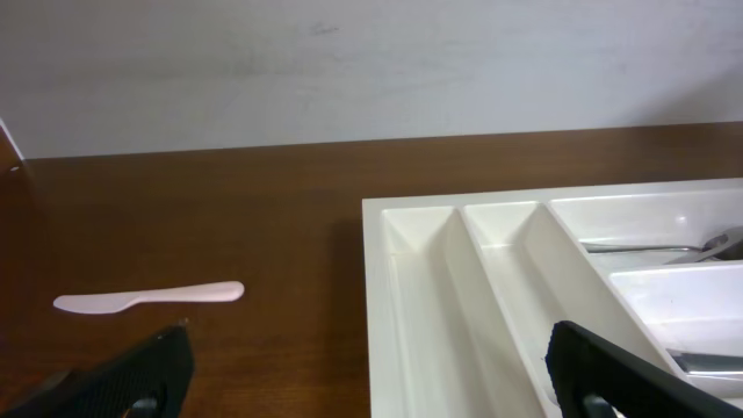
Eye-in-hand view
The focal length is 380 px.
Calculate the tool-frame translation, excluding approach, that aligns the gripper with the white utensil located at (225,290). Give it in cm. Shift 13.4 cm left and 14.4 cm down.
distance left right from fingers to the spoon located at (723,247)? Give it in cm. My estimate is 33.5 cm right.
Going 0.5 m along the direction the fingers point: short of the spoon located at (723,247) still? No.
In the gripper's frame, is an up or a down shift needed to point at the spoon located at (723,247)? It's down.
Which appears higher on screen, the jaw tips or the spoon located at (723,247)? The spoon located at (723,247) is higher in the shot.
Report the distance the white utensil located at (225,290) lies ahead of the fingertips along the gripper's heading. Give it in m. About 0.203 m along the axis.
